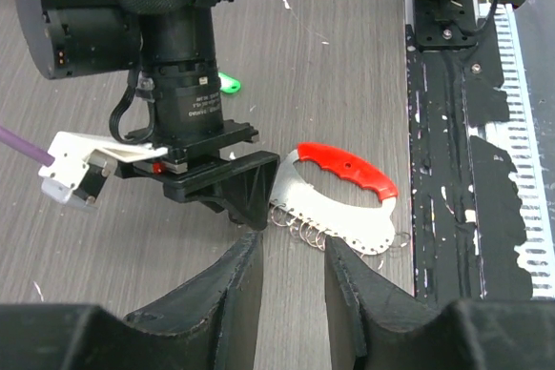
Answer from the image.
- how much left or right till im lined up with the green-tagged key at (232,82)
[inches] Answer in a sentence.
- To line the gripper up with the green-tagged key at (232,82), it needs to move 3.0 inches left.
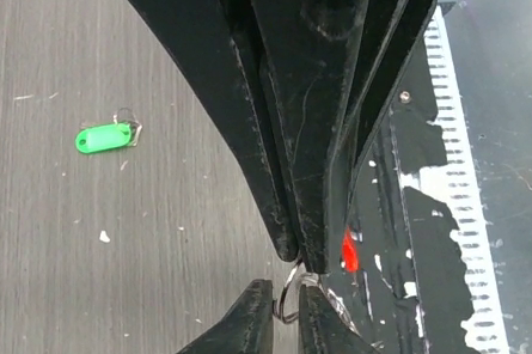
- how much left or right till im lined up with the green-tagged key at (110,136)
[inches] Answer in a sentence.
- To line the gripper up with the green-tagged key at (110,136), it needs to move 6.0 inches left.
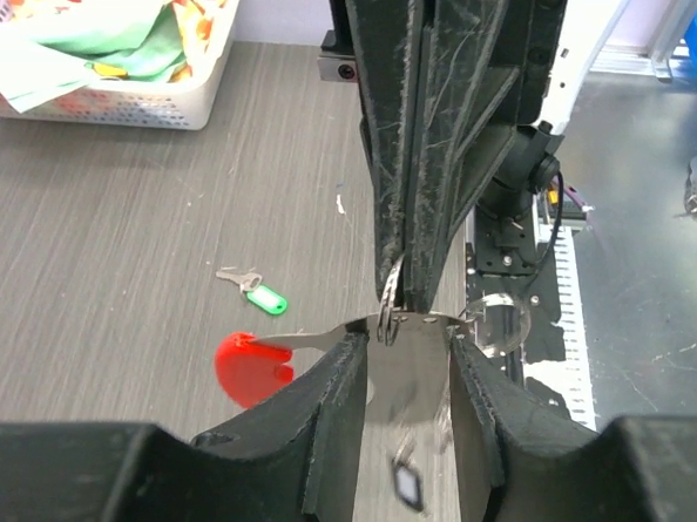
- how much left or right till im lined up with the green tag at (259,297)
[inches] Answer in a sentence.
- To line the gripper up with the green tag at (259,297), it needs to move 6.4 inches left.
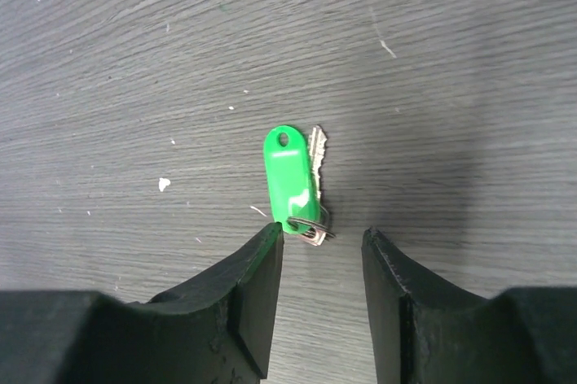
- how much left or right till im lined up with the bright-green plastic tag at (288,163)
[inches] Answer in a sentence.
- To line the gripper up with the bright-green plastic tag at (288,163), it needs to move 0.6 inches left.
